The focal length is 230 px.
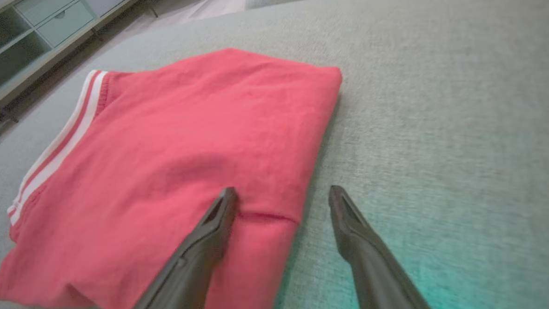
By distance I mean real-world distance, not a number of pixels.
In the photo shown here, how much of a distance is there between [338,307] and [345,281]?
0.42 inches

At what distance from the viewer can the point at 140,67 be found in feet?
1.042

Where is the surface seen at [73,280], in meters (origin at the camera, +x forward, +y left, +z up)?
(0.098, 0.093, -0.058)

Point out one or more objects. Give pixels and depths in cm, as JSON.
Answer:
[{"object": "garment", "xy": [180, 162], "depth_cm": 11.4}]

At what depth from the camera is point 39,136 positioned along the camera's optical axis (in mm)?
298

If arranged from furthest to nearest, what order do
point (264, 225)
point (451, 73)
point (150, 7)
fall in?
point (150, 7) > point (451, 73) > point (264, 225)

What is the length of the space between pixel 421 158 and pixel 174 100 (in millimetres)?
152

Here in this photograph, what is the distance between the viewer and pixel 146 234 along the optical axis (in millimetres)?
98

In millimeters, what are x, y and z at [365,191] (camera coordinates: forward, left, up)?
(112, -46, -19)

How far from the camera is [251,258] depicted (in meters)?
0.088

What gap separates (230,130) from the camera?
0.397 ft

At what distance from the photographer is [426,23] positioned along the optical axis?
18.4 centimetres

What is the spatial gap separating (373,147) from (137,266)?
0.127 meters

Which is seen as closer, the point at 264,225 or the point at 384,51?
the point at 264,225

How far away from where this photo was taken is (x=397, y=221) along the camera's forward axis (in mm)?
100

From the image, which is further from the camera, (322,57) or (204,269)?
(322,57)

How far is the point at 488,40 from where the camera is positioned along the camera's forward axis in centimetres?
15.0

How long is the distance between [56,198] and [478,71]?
274 mm
